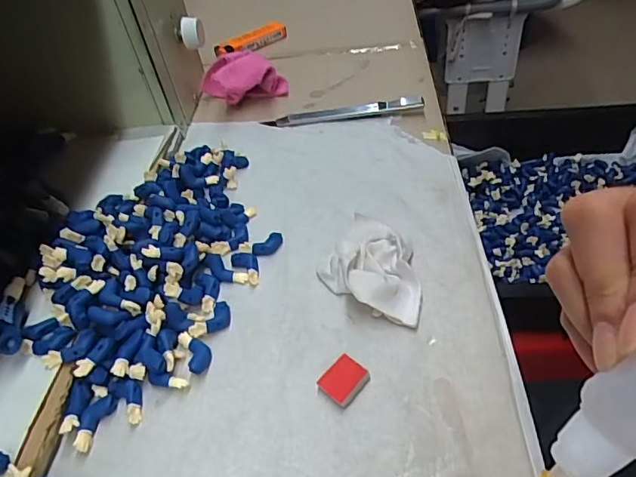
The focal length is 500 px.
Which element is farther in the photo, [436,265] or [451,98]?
[451,98]

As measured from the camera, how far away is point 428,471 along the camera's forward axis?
224mm

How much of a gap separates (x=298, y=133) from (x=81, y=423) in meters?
0.26

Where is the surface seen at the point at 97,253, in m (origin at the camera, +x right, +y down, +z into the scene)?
(-0.130, 0.009, 0.297)

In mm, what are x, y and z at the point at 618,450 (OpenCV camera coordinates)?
(78, 55, 131)

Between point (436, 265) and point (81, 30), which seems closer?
point (436, 265)

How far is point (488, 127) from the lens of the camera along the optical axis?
0.66 meters

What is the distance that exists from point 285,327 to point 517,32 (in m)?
1.10

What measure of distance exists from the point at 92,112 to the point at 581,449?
15.95 inches

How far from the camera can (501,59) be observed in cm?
120.7

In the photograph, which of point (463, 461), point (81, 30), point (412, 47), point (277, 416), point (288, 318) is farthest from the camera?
point (412, 47)

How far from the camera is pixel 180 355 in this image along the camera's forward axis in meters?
0.28

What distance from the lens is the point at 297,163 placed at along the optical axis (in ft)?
1.28

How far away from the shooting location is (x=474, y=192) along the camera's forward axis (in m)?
0.67

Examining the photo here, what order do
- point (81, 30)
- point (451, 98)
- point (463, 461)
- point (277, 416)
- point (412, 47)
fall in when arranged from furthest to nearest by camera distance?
point (451, 98), point (412, 47), point (81, 30), point (277, 416), point (463, 461)

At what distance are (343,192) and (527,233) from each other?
0.35 metres

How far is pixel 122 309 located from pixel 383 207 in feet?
0.58

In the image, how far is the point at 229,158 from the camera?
386 millimetres

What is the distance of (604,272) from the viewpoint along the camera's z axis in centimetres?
14.3

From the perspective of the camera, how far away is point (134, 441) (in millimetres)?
249

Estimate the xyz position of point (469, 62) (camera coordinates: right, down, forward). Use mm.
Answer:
(364, -424, 1214)

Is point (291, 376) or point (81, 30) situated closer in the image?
point (291, 376)

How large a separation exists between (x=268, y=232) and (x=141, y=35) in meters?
0.17
